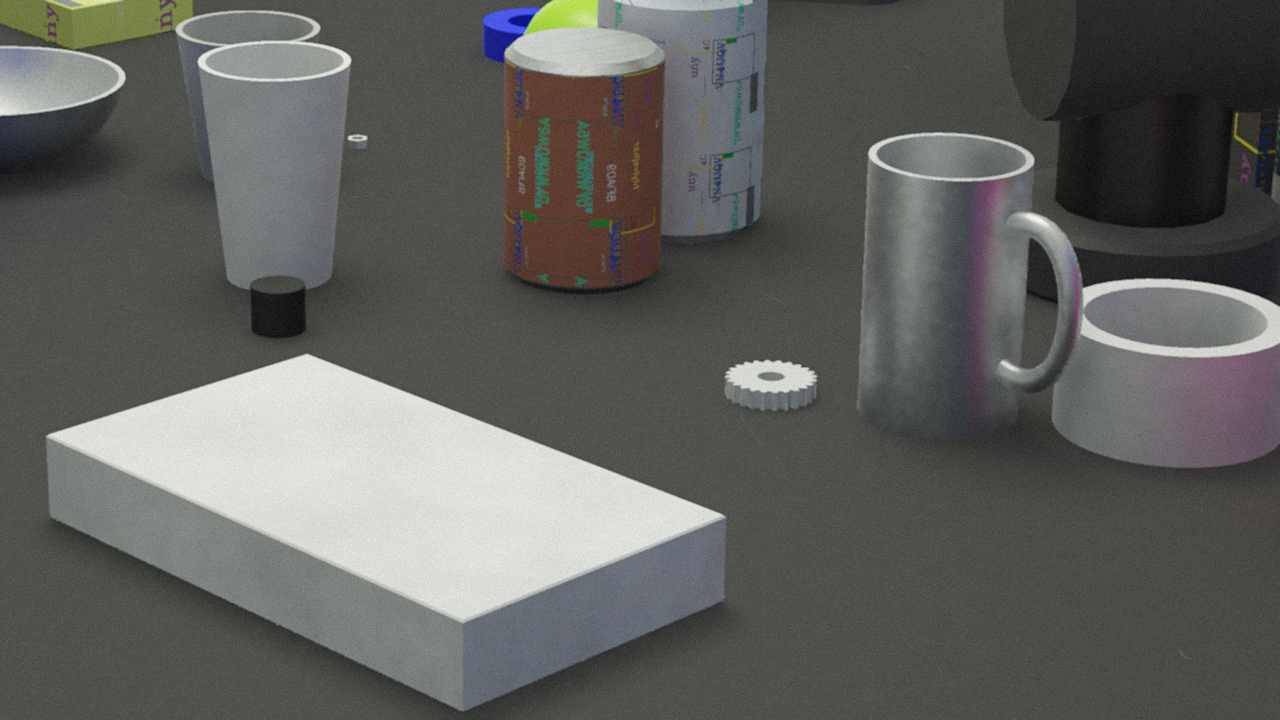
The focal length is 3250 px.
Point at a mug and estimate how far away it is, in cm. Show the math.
Location: (955, 287)
Opposite edges: (966, 439), (980, 136)
Span in pixels = √((980 - 966)² + (439 - 136)²) = 303 px
Real span ≈ 12.9 cm
Distance = focal length × real span / span in pixels = 3250 × 12.9 / 303 = 138.4 cm
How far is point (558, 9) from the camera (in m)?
1.74
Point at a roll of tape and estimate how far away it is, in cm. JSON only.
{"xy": [1171, 384], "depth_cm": 131.1}
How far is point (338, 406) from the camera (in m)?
1.27
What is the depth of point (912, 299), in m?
1.33
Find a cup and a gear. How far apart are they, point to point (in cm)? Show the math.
Cup: pixel (276, 155), depth ≈ 147.4 cm
Gear: pixel (770, 385), depth ≈ 137.9 cm
Offset in the image plane ≈ 24.3 cm
Depth offset = 147.4 - 137.9 = 9.5 cm
Distance = √(offset in the image plane² + depth offset²) = √(24.3² + 9.5²) = 26.1 cm
